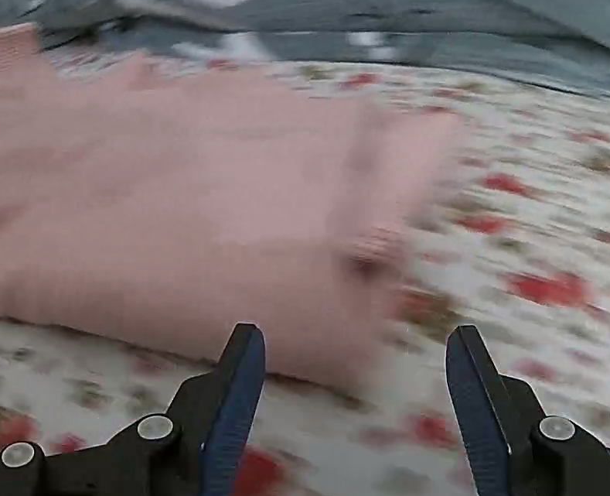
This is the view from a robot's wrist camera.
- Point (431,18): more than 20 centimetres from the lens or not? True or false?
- True.
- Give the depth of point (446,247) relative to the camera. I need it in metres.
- 0.22 metres.
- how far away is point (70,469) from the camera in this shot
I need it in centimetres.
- 7 centimetres.
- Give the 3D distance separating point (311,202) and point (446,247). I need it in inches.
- 3 inches.
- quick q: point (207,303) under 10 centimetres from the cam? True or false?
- False.
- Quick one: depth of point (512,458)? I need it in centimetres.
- 7 centimetres.
